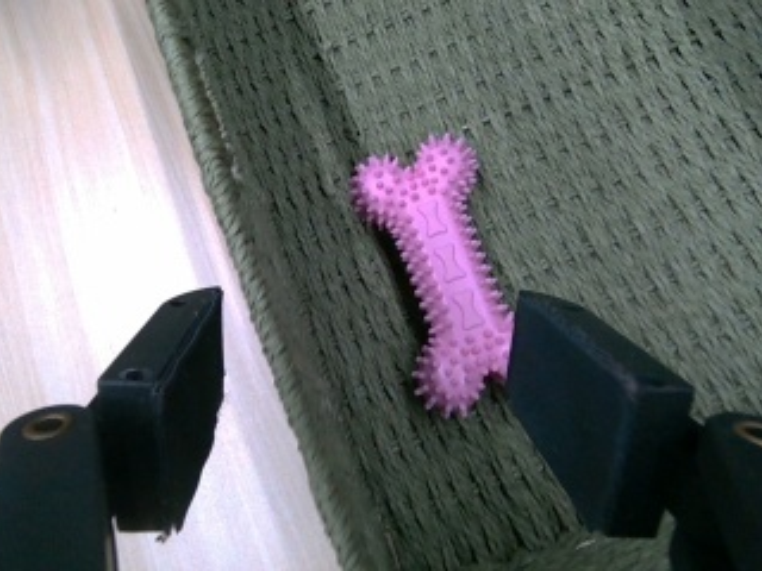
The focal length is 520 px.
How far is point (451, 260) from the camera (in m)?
0.214
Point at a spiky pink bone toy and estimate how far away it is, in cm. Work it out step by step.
Position in the image: (410, 196)
Opposite edges: (411, 167), (482, 384)
Size in pixels = √((482 − 411)² + (384 − 167)²) = 228 px
Physical size ≈ 9.6 cm
Depth = focal length × physical size / size in pixels = 520 × 9.6 / 228 = 21.9 cm
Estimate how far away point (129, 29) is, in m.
0.304
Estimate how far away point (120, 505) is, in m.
0.072
